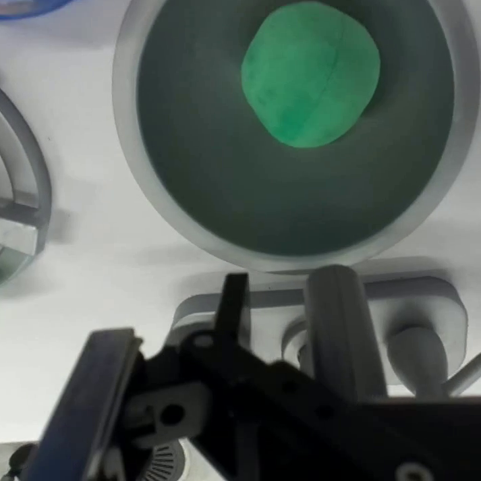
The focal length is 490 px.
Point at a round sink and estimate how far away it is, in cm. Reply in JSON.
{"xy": [297, 210], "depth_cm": 24.8}
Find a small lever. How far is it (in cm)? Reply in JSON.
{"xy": [422, 357], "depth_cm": 23.6}
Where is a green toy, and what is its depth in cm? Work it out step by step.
Pixel: (311, 72)
Opposite edges: (252, 39), (364, 110)
Size in pixels = sqrt((364 - 252)^2 + (110 - 39)^2) = 133 px
Real size: about 5.8 cm
Distance = focal length * real size / size in pixels = 490 * 5.8 / 133 = 21.4 cm
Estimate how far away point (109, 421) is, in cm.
9.0
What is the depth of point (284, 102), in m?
0.22
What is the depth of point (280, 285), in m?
0.27
